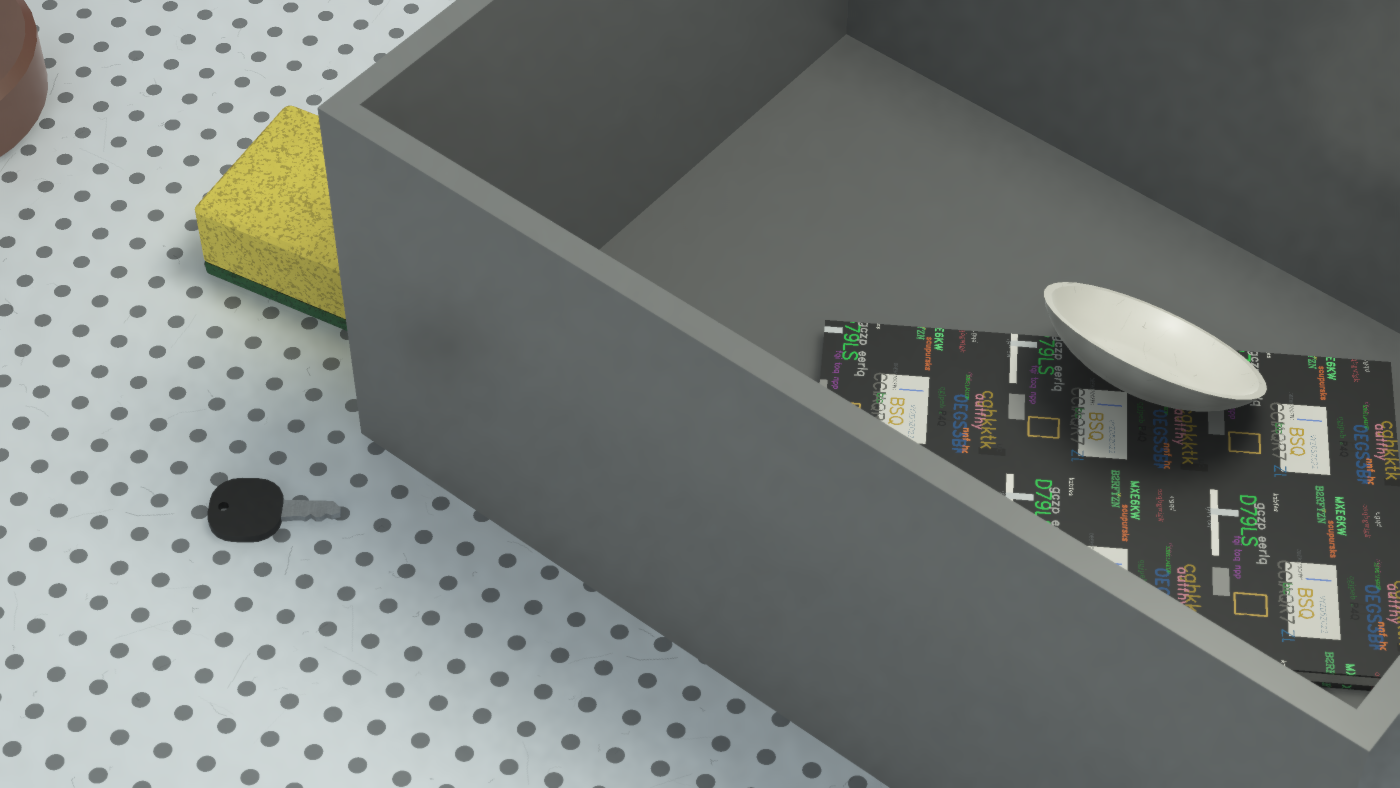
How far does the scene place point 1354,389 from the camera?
3.511ft

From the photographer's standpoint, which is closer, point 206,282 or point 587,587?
point 587,587

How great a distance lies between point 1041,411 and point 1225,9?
0.165 metres

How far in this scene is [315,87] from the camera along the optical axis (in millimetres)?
1191

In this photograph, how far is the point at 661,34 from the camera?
108.1 cm

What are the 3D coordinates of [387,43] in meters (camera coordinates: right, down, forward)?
(-0.133, -0.150, 1.208)

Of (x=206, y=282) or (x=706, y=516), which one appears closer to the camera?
(x=706, y=516)

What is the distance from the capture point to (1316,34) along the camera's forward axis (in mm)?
1033

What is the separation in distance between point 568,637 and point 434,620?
0.160ft

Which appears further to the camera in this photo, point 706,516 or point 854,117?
point 854,117

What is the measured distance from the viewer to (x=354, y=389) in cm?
108.3

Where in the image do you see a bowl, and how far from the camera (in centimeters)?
(1150, 350), 107.9 centimeters

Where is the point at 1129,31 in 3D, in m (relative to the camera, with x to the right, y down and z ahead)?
(0.166, -0.140, 1.096)

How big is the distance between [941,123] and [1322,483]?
23.6cm

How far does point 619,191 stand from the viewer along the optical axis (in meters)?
1.116

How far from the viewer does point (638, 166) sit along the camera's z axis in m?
1.119

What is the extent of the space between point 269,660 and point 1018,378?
299mm

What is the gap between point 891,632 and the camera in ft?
2.970
